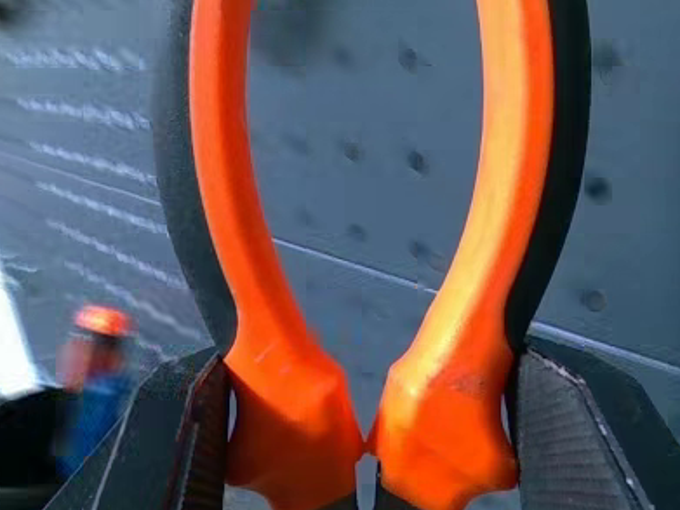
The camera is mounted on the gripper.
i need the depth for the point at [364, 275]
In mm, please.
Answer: 236 millimeters
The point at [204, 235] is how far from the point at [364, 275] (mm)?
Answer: 156 millimeters
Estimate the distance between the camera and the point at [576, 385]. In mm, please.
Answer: 78 millimeters
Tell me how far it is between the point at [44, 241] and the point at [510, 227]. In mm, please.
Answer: 475 millimeters
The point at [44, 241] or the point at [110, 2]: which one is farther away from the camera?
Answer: The point at [44, 241]
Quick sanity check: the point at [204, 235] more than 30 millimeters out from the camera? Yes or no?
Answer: Yes
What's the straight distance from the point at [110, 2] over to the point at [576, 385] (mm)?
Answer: 288 millimeters
